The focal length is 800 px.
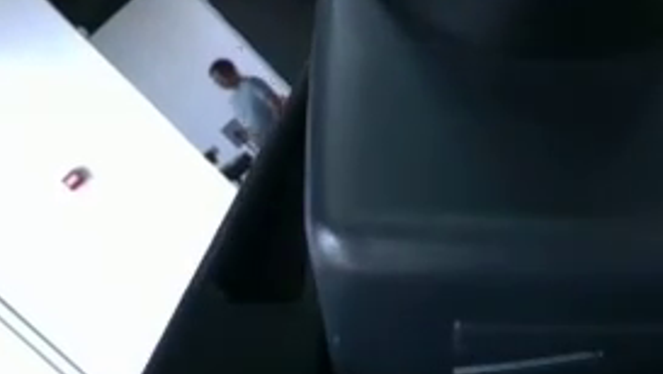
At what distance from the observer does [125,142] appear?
354.6 cm

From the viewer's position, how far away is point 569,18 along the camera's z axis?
0.063 meters

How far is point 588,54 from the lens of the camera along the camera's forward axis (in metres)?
0.065

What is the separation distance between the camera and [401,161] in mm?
63

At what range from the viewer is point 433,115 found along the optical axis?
64 millimetres

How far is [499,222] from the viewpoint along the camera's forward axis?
0.195ft

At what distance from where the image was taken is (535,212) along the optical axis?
5.9 cm

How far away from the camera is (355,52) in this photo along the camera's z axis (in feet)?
0.225

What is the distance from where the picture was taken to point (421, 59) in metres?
0.067
